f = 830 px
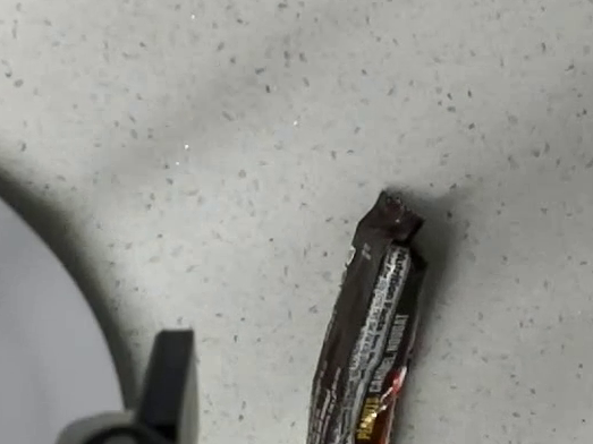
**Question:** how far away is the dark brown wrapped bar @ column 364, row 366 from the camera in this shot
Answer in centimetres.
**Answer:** The camera is 31.1 centimetres from the dark brown wrapped bar @ column 364, row 366.

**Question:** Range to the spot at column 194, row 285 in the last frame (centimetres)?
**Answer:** Estimated at 32.7 centimetres.

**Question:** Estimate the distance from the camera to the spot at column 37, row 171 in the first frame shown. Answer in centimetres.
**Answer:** Close to 31.1 centimetres.

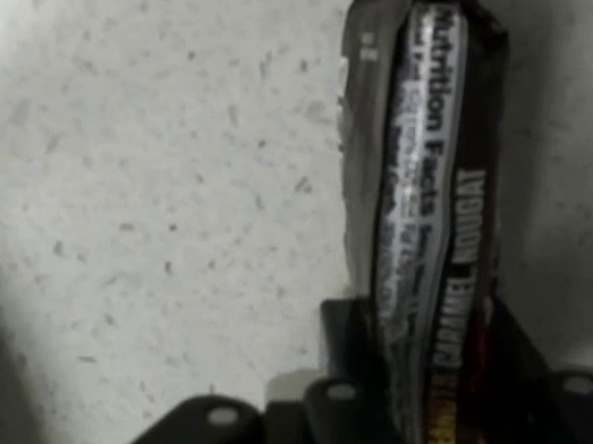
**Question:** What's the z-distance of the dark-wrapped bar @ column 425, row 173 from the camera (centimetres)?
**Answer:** It's 13.6 centimetres away.

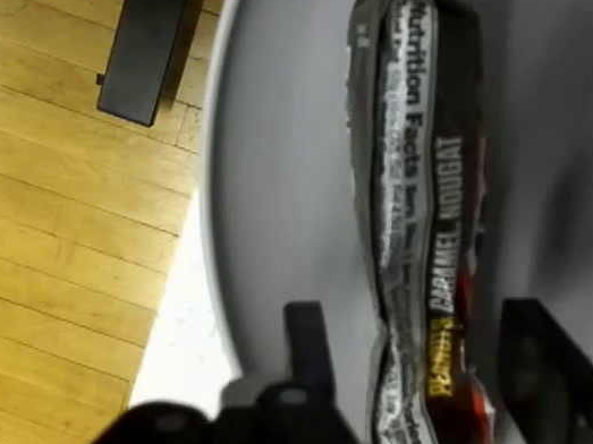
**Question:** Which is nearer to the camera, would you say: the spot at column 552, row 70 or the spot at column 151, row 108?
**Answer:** The spot at column 552, row 70, it seems.

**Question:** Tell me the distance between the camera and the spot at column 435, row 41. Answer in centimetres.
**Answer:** 15.4 centimetres or so.

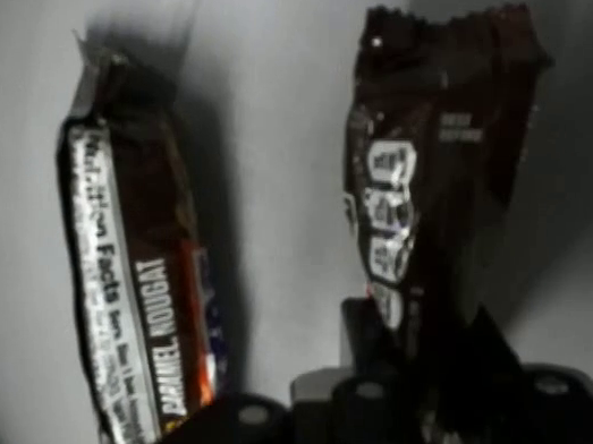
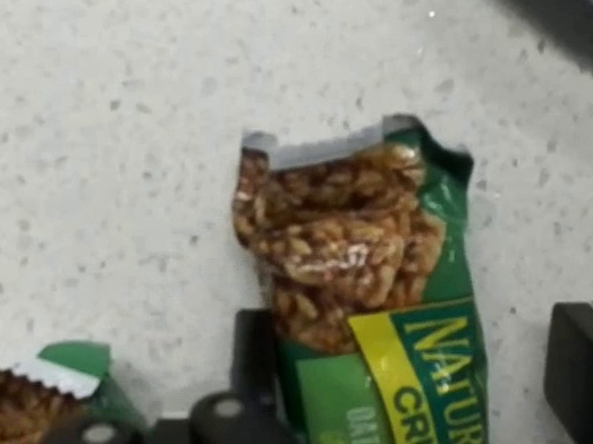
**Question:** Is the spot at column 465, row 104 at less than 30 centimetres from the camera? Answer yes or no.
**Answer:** Yes

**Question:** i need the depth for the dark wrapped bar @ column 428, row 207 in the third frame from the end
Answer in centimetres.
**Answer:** The depth is 16.6 centimetres.

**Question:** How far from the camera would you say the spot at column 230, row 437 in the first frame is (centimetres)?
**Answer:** Roughly 34.8 centimetres from the viewpoint.

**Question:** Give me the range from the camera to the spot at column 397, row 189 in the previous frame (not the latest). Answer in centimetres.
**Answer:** That's 13.5 centimetres.

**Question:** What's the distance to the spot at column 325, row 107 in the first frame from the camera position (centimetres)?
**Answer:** The depth is 30.9 centimetres.

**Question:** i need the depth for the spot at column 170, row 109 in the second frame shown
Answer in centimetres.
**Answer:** Depth: 16.6 centimetres.

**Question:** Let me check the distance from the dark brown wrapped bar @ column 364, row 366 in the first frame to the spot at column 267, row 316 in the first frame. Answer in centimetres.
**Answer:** Best guess: 4.6 centimetres.

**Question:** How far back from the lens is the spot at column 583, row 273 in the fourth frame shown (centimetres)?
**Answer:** 18.1 centimetres or so.

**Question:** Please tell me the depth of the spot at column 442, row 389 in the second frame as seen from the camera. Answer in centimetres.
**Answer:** The depth is 14.6 centimetres.

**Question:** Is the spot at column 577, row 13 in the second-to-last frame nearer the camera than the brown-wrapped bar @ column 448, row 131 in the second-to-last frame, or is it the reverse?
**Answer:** Looks like the brown-wrapped bar @ column 448, row 131 in the second-to-last frame.

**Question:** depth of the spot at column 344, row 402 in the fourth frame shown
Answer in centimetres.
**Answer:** The camera is 12.1 centimetres from the spot at column 344, row 402 in the fourth frame shown.

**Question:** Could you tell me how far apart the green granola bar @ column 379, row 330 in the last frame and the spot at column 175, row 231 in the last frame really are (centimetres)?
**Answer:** roughly 5.0 centimetres

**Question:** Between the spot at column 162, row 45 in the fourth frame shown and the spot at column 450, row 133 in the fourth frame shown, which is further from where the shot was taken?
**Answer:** The spot at column 162, row 45 in the fourth frame shown.

